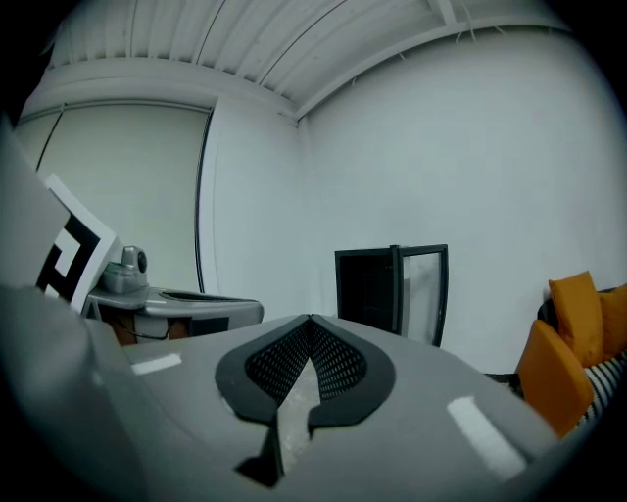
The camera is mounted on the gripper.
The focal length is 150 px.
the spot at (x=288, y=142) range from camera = 146.2 cm.
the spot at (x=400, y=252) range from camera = 60.2 cm.
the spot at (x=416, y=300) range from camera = 84.7 cm.
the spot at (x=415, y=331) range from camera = 83.9 cm.
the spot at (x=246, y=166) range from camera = 114.5 cm.
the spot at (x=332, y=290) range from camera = 141.6 cm.
